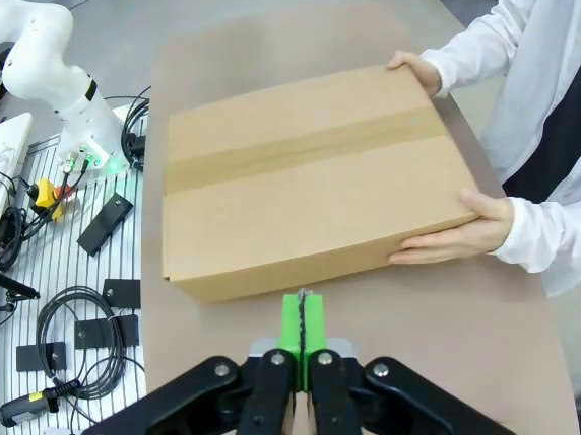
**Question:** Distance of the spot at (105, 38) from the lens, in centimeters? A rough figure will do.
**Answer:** Roughly 229 centimeters from the viewpoint.

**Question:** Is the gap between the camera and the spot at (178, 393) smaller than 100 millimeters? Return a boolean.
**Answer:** True

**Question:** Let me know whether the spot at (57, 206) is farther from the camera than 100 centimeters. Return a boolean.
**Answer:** False

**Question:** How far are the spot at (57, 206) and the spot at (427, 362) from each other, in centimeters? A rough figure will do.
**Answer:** 81 centimeters

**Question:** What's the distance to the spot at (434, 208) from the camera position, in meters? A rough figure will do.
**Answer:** 0.39 meters or so.

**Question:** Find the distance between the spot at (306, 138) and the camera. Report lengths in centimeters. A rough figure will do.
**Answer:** 47 centimeters.

